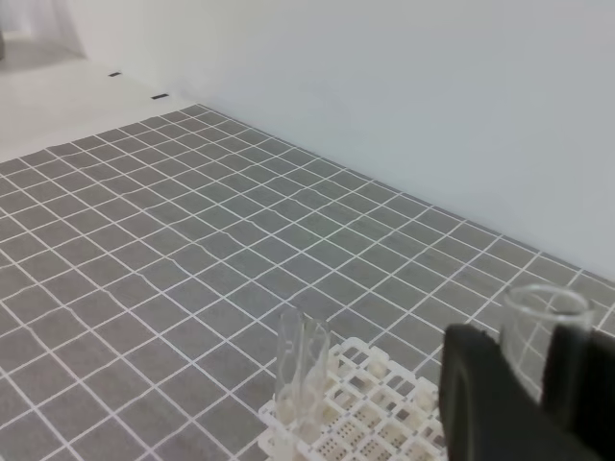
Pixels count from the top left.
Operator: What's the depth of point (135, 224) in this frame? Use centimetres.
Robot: 68.7
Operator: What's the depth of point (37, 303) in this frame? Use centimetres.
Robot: 56.1
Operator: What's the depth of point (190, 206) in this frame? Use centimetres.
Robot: 73.1
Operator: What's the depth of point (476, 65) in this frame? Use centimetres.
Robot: 65.1
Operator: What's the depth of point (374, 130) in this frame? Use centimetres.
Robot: 78.6
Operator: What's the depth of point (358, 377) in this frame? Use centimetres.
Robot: 41.9
